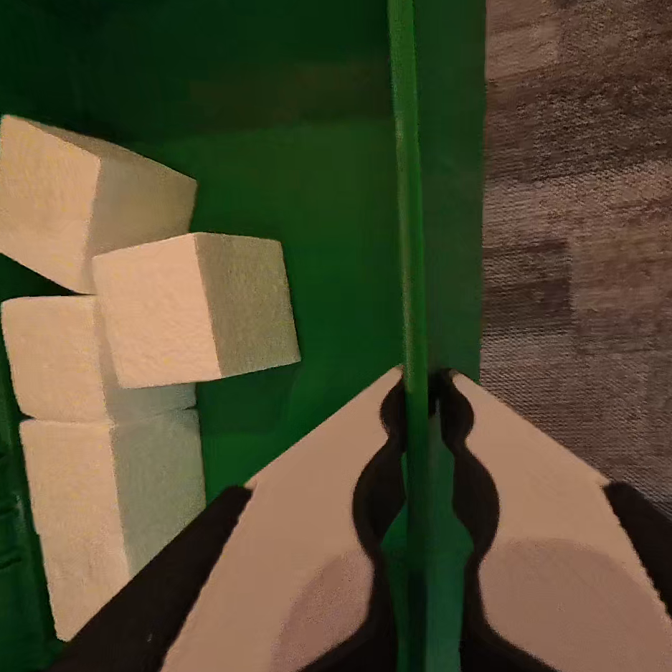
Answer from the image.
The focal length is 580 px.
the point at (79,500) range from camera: 23 centimetres.
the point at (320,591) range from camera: 7 centimetres.
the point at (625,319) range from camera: 93 centimetres.
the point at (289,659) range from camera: 6 centimetres.
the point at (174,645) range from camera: 7 centimetres.
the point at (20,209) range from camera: 23 centimetres.
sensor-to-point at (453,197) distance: 15 centimetres.
